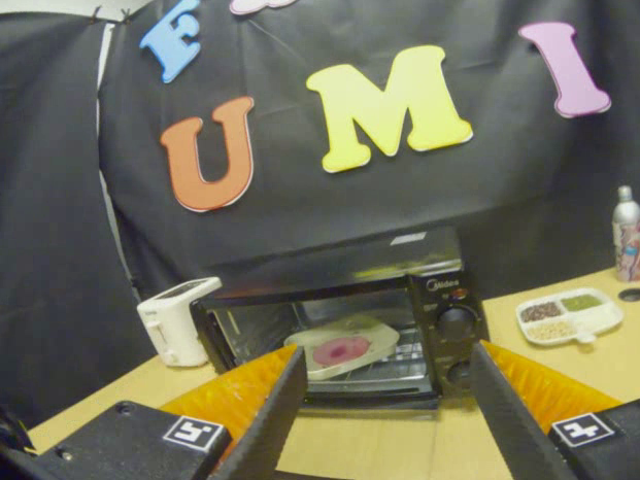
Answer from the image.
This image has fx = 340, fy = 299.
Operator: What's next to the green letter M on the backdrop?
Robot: The M is yellow, not green; a U and an I are beside it.
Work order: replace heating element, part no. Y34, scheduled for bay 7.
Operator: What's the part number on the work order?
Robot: Y34
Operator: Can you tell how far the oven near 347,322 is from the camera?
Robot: 51 cm
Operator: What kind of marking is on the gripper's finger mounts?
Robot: Each one has a square black-and-white fiducial-style tag.
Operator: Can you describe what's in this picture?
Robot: A gripper with orange fingers faces a black toaster oven holding a tray with something pink on it, with a white toaster, a divided dish and a bottle on a wooden table in front of a black backdrop with colorful letters.
